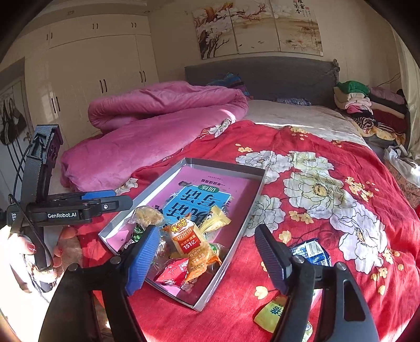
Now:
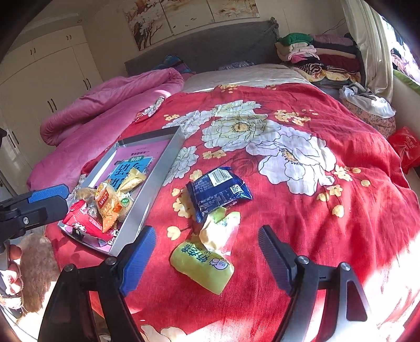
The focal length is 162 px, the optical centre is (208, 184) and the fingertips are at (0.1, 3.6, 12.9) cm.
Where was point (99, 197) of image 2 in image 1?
[181, 237]
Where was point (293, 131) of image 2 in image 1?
[365, 211]
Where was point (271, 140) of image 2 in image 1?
[349, 216]
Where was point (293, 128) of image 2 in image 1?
[364, 206]
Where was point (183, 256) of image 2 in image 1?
[273, 317]
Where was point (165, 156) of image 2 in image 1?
[253, 204]
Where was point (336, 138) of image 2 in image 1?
[392, 224]
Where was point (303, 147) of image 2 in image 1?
[370, 229]
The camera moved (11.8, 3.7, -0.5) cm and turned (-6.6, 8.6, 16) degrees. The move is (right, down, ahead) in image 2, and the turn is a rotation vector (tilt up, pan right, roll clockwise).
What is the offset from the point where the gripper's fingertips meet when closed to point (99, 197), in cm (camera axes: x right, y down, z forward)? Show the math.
Match in image 1: (181, 237)
Lens distortion: too large to triangulate
Estimated depth: about 20.7 cm
Right of the camera: about -16.7 cm
Down from the camera: about 2.1 cm
Offset = (right, down, depth) - fingertips = (-16.7, 2.1, 20.7) - (0.1, 3.6, 12.9) = (-16.8, -1.5, 7.8) cm
Between the fingers? no
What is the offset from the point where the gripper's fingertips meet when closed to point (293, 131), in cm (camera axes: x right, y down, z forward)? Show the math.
Match in image 1: (365, 211)
Lens distortion: too large to triangulate
Estimated depth: about 23.8 cm
Right of the camera: about 14.6 cm
Down from the camera: about -8.9 cm
Offset = (right, down, depth) - fingertips = (14.6, -8.9, 23.8) - (0.1, 3.6, 12.9) = (14.5, -12.5, 10.9) cm
Between the fingers? no
